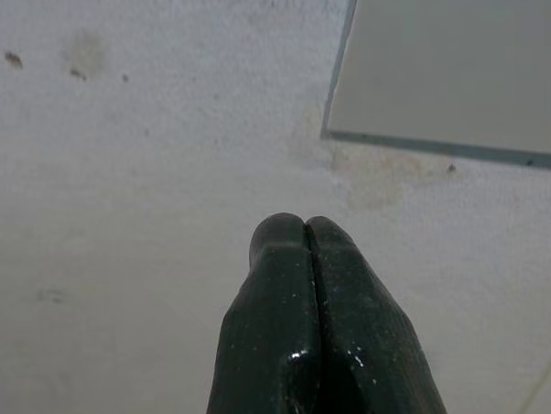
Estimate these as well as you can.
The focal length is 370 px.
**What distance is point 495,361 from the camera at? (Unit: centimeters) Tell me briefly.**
Close to 35.8 centimeters.

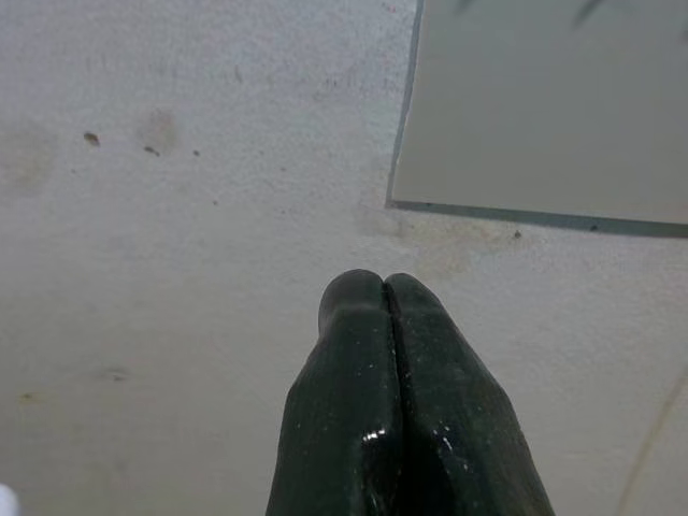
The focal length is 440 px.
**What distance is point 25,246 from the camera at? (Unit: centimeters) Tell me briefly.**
Close to 28.0 centimeters.

